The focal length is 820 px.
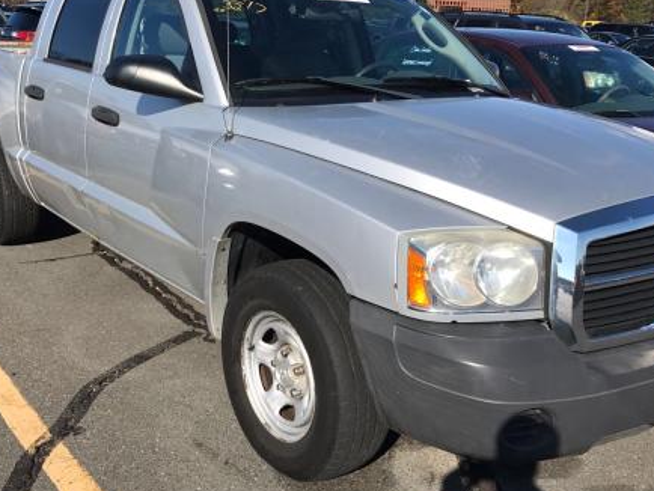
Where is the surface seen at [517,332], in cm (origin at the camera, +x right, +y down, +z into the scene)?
(57, 26, 244)

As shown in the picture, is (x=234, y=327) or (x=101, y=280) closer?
(x=234, y=327)

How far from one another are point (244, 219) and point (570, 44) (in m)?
4.44

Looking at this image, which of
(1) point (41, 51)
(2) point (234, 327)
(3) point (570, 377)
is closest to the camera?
(3) point (570, 377)

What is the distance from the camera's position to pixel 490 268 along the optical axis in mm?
2463

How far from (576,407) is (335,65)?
2.00m

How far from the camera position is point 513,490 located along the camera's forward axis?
3114mm

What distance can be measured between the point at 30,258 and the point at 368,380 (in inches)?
151

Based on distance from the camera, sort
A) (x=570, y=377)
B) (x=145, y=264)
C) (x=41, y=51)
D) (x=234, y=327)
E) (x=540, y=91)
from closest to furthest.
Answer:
(x=570, y=377)
(x=234, y=327)
(x=145, y=264)
(x=41, y=51)
(x=540, y=91)

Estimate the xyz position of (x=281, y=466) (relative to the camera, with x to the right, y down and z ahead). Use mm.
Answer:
(-173, 833, 3062)

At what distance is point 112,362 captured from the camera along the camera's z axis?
4109 millimetres

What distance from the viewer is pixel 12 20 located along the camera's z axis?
14233 mm

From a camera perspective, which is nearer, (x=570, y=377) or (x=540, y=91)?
(x=570, y=377)

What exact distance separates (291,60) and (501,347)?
5.94ft

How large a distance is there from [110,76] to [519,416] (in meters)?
2.15

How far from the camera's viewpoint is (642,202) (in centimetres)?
263

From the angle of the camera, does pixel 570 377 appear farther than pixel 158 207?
No

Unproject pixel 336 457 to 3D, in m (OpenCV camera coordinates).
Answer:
(0.03, 0.74, 2.82)

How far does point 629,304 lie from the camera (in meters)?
2.60

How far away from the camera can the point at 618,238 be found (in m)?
2.55

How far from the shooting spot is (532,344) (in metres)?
2.41

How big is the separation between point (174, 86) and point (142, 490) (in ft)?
5.21

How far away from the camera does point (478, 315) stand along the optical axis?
245 cm
